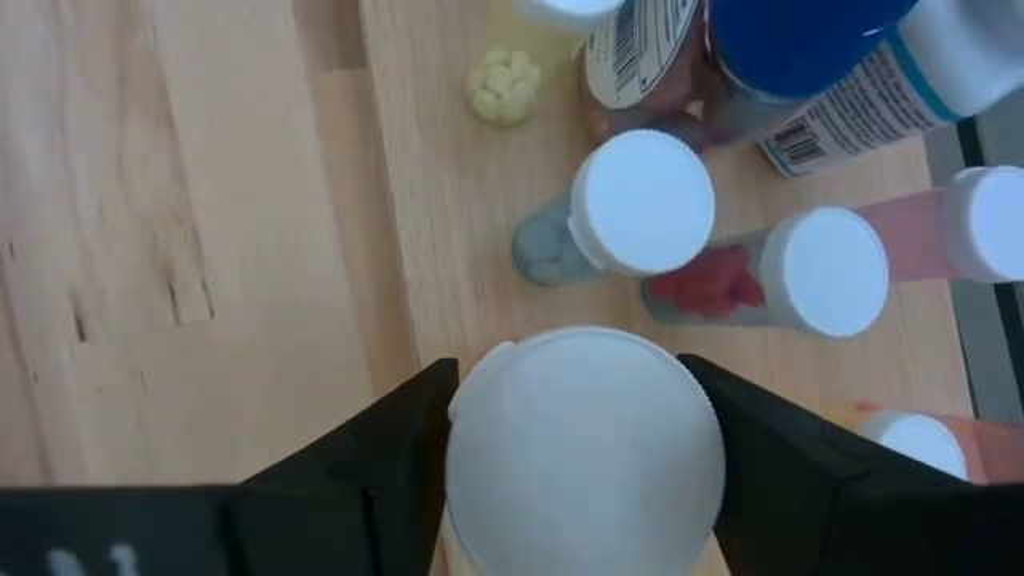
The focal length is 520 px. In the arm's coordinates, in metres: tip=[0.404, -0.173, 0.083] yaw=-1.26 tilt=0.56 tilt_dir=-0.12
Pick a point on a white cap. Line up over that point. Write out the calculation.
White cap: pixel (584, 474)
Spot straight below the gripper: (569, 377)
Error right in the image: about -0.006 m, ignoring height (the point only appears right of the landing spot because of the viewpoint)
Error up in the image: about -0.014 m
Image right, in the arm's axes = (cos(yaw), sin(yaw)) = (cos(-1.26), sin(-1.26)) = (0.306, -0.952)
Image up, in the arm's axes = (-sin(yaw), cos(yaw)) = (0.952, 0.306)
Move = error right * image right + error up * image up = -0.006 * (0.306, -0.952) + (-0.014) * (0.952, 0.306) = (-0.015, 0.001) m
Goal = tip + move = (0.404, -0.173) + (-0.015, 0.001) = (0.389, -0.172) m
Length of the move = sqrt((-0.015)^2 + 0.001^2) = 0.015 m
Already lined up (within 0.02 m)? 0.015 < 0.02, so yes
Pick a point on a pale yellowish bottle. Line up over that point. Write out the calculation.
Pale yellowish bottle: pixel (514, 74)
Spot straight below the gripper: (569, 377)
Error right in the image: about -0.005 m
Error up in the image: about 0.085 m
Image right, in the arm's axes = (cos(yaw), sin(yaw)) = (cos(-1.26), sin(-1.26)) = (0.306, -0.952)
Image up, in the arm's axes = (-sin(yaw), cos(yaw)) = (0.952, 0.306)
Move = error right * image right + error up * image up = -0.005 * (0.306, -0.952) + 0.085 * (0.952, 0.306) = (0.079, 0.031) m
Goal = tip + move = (0.404, -0.173) + (0.079, 0.031) = (0.483, -0.142) m
Length of the move = sqrt(0.079^2 + 0.031^2) = 0.085 m
Already lined up (within 0.02 m)? 0.085 >= 0.02, so no
